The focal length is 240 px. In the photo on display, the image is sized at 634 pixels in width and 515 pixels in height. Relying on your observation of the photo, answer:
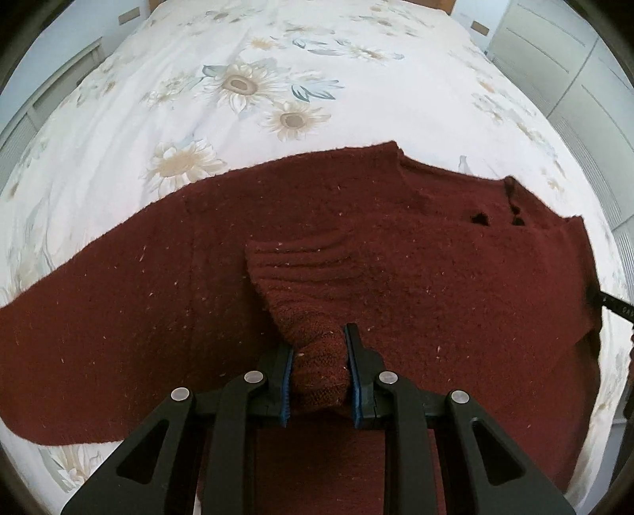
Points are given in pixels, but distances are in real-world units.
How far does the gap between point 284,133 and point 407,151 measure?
130 millimetres

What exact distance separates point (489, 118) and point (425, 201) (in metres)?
0.350

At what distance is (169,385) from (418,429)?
138mm

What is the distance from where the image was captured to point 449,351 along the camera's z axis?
0.149 meters

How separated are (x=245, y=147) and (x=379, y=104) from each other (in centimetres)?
18.5

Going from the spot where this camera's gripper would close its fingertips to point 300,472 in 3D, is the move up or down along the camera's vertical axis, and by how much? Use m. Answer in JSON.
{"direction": "down", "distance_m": 0.093}

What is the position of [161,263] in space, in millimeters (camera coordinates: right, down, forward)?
(-110, -3, 147)

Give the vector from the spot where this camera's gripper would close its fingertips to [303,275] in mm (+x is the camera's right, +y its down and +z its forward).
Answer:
(-8, -30, 21)

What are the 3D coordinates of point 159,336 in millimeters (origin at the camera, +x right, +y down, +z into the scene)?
(-103, 45, 130)

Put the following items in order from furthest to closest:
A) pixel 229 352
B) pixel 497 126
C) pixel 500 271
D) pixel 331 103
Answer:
pixel 497 126 > pixel 331 103 > pixel 500 271 > pixel 229 352

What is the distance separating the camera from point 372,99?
26.1 centimetres

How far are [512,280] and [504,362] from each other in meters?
0.077

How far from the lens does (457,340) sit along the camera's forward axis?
0.499 feet

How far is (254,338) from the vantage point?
136 mm

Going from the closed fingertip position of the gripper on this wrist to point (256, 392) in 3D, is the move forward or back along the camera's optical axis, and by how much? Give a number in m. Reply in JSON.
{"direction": "back", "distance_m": 0.058}

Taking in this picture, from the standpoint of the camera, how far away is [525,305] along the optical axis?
0.563 feet

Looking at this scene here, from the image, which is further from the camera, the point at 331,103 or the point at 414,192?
the point at 331,103

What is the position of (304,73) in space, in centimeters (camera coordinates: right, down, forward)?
(-1.8, -28.3, 27.3)

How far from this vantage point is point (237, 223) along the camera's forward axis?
16.3 centimetres

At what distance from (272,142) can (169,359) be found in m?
0.205

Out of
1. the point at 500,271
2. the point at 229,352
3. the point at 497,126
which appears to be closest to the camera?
the point at 229,352

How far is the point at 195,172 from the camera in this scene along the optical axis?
191 mm

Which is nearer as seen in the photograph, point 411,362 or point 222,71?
point 411,362

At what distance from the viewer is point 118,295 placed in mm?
133

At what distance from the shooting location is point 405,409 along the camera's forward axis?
0.197ft

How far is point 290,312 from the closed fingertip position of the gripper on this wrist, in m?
0.018
